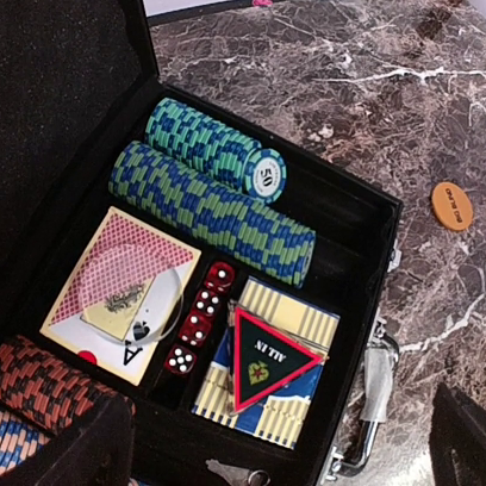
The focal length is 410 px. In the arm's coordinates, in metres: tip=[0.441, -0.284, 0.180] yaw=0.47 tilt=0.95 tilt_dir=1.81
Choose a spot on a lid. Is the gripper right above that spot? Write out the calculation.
Lid: pixel (26, 39)
Spot straight below the gripper: (206, 410)
Gap right in the picture ≈ -0.119 m
Gap up in the picture ≈ 0.156 m
Picture right, in the arm's axes = (cos(yaw), sin(yaw)) = (cos(0.47), sin(0.47)) = (0.892, 0.453)
Picture up, in the arm's axes = (-sin(yaw), cos(yaw)) = (-0.453, 0.892)
Move = gap right × picture right + gap up × picture up = -0.119 × (0.892, 0.453) + 0.156 × (-0.453, 0.892) = (-0.177, 0.085) m
Goal = tip + move = (0.441, -0.284) + (-0.177, 0.085) = (0.264, -0.199) m
Distance to move = √((-0.177)² + 0.085²) = 0.196 m
Lined up (within 0.02 m)? 0.196 ≥ 0.02, so no
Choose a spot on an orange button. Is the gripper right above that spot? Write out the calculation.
Orange button: pixel (453, 206)
Spot straight below the gripper: (206, 410)
Gap right in the picture ≈ 0.220 m
Gap up in the picture ≈ 0.169 m
Picture right, in the arm's axes = (cos(yaw), sin(yaw)) = (cos(0.47), sin(0.47)) = (0.892, 0.453)
Picture up, in the arm's axes = (-sin(yaw), cos(yaw)) = (-0.453, 0.892)
Move = gap right × picture right + gap up × picture up = 0.220 × (0.892, 0.453) + 0.169 × (-0.453, 0.892) = (0.120, 0.250) m
Goal = tip + move = (0.441, -0.284) + (0.120, 0.250) = (0.561, -0.034) m
Distance to move = √(0.120² + 0.250²) = 0.277 m
Lined up (within 0.02 m)? 0.277 ≥ 0.02, so no
